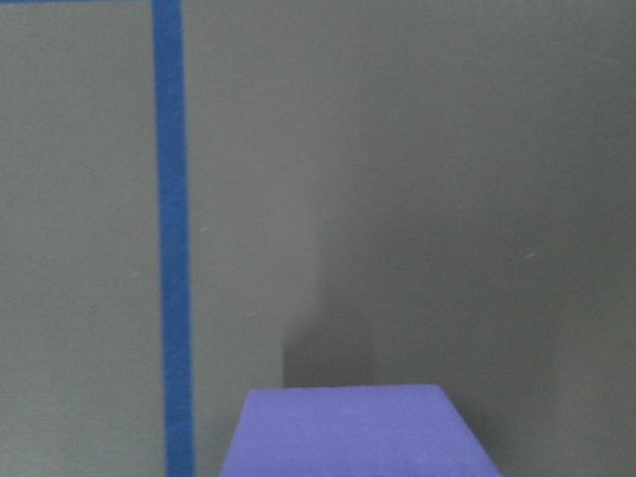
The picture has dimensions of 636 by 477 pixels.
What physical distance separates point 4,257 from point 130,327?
0.050 m

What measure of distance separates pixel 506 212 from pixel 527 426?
0.251 feet

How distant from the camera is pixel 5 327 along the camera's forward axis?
190mm

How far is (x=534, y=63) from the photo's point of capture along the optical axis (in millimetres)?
193

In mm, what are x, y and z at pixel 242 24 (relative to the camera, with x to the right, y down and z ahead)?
(-26, -73, 187)

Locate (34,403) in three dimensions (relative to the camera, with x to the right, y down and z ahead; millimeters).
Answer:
(-99, 58, 192)

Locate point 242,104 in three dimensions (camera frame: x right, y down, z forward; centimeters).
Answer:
(-2.6, -4.6, 18.8)

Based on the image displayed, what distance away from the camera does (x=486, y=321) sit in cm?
19.4

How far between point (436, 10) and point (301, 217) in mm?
86

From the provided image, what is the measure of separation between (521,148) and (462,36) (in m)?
0.044

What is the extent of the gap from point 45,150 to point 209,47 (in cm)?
6.7

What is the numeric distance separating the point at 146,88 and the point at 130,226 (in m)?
0.048

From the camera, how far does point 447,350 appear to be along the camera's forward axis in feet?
0.638

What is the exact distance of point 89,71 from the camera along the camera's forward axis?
18.9 cm

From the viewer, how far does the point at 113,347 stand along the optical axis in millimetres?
192

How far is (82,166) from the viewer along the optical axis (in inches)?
7.47

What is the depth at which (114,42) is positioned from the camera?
0.620 ft

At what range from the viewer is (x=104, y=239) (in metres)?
0.191
